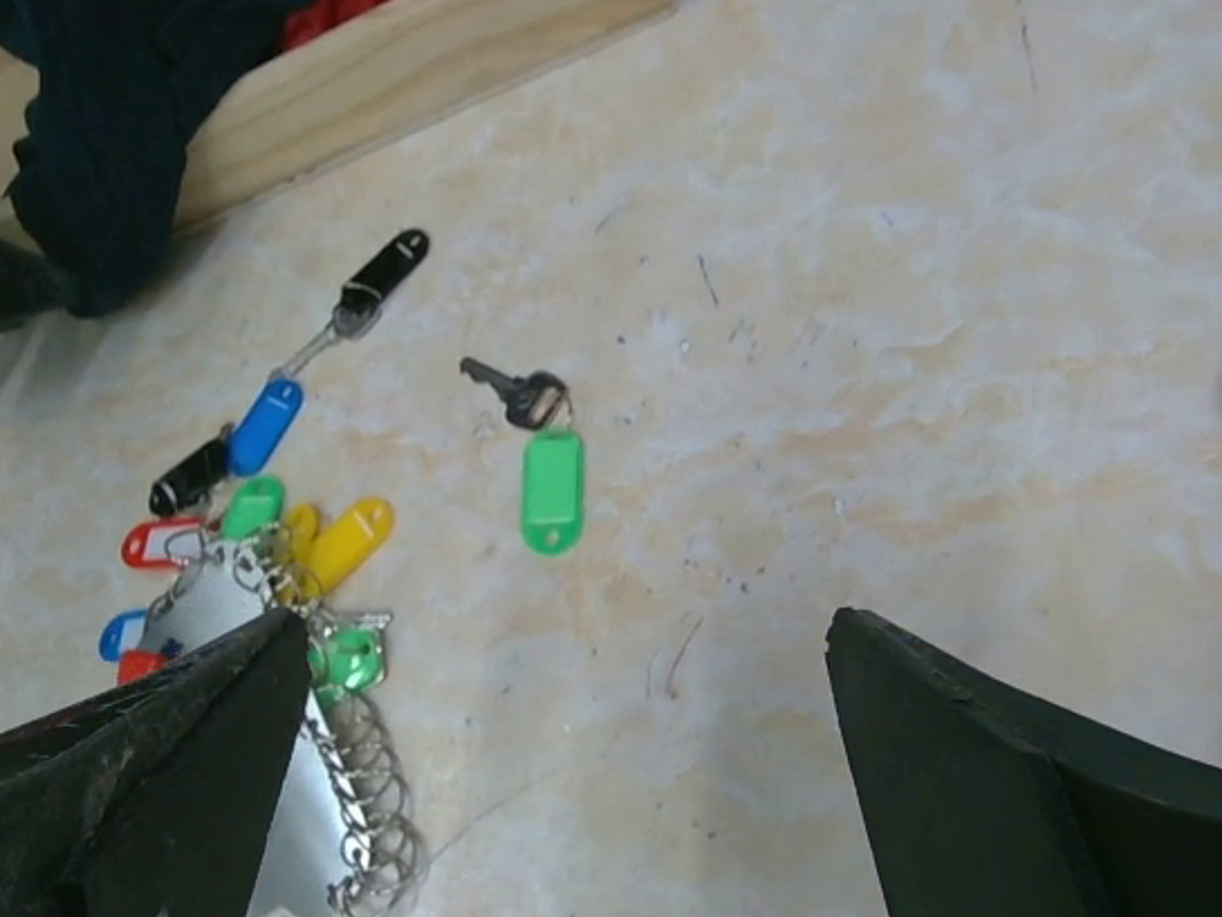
Viewed from the camera, which direction does the green key located at (554, 478) move if it trades places with the red tag located at (155, 545): left or right?
=> left
To drag a cursor across this photo from the green key located at (554, 478) to the red tag located at (155, 545), which way would you move the mouse, right or left?
=> left
